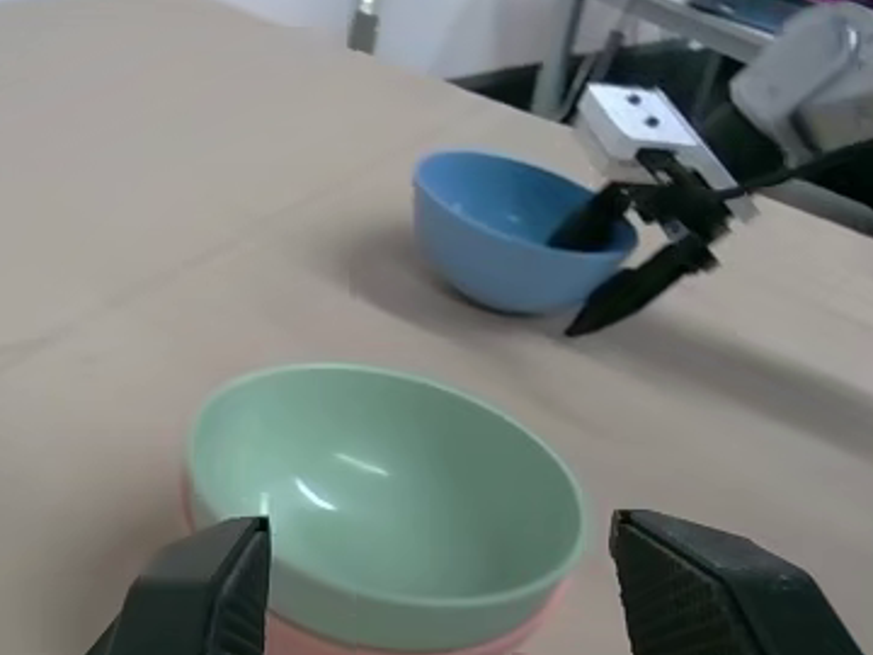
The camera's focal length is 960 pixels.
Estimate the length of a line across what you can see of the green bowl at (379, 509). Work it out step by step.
True size: about 12.5 cm
Edges: (188, 471), (580, 550)
Size in the image = sqrt((580 - 188)^2 + (550 - 471)^2) = 400 px
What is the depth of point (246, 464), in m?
0.341
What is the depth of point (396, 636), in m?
0.263
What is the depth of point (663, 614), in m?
0.091
